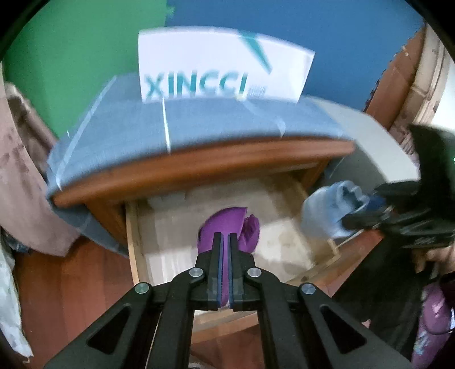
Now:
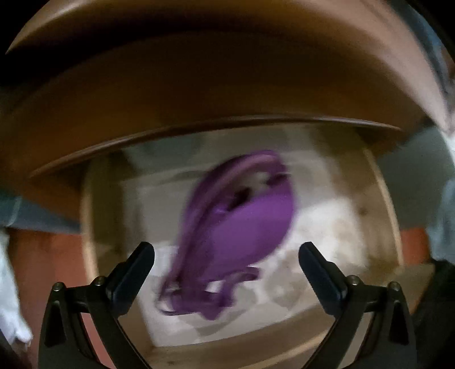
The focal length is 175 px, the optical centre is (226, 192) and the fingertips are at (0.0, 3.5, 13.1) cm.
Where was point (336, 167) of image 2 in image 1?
[280, 198]
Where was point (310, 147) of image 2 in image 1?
[261, 188]
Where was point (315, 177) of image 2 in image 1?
[265, 207]
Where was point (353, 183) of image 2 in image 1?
[294, 207]
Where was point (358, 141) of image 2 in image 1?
[291, 179]
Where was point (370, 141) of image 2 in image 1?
[300, 177]
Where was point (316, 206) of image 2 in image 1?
[265, 225]
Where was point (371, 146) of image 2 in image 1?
[301, 180]
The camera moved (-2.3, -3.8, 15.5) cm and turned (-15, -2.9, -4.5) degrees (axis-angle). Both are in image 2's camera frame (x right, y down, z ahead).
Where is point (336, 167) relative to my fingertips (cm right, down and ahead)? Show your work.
Same point in image 1: (280, 198)
Lens distortion: too large to triangulate
Depth by eye: about 24.1 cm
Right of the camera: about 17.8 cm
Down from the camera: about -4.1 cm
Offset = (right, down, depth) - fingertips = (17.8, -4.1, 24.1) - (0.0, 3.5, 13.1) = (17.8, -7.6, 11.0) cm
Between the fingers? no
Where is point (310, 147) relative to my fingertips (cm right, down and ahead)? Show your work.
Same point in image 1: (261, 188)
Lens distortion: too large to triangulate
Depth by eye: about 24.9 cm
Right of the camera: about 13.4 cm
Down from the camera: about -7.2 cm
Offset = (right, down, depth) - fingertips = (13.4, -7.2, 24.9) - (0.0, 3.5, 13.1) = (13.4, -10.7, 11.8) cm
Between the fingers? no
